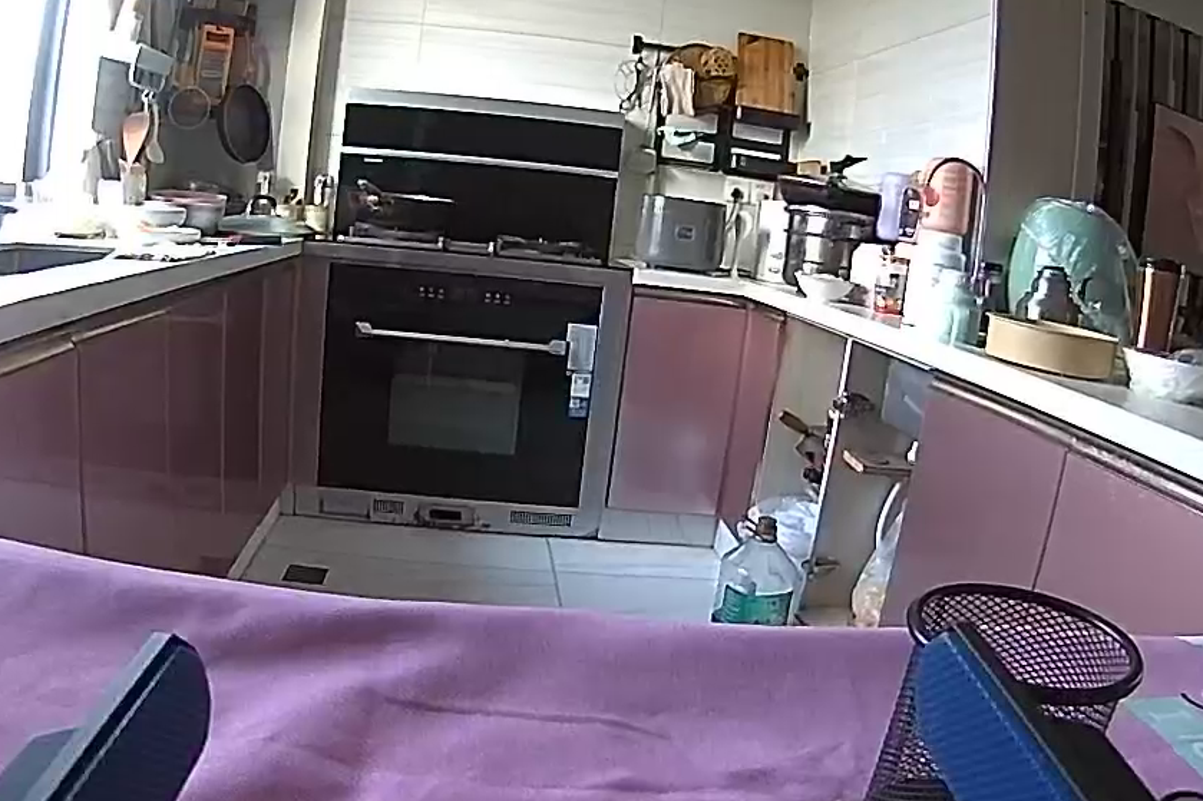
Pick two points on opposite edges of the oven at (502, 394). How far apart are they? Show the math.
True size ≈ 84.6 cm
Endpoints: (306, 376), (616, 405)
Apparent size = √((616 − 306)² + (405 − 376)²) = 311 px
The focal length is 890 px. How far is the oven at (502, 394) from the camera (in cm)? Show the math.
Distance from the camera = focal length × true size ÷ apparent size = 890 × 84.6 ÷ 311 = 242.1 cm
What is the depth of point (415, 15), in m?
2.659
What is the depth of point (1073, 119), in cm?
170.3
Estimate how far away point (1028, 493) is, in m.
1.059
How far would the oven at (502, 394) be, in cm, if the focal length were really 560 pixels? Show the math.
Distance from the camera = focal length × true size ÷ apparent size = 560 × 84.6 ÷ 311 = 152.3 cm
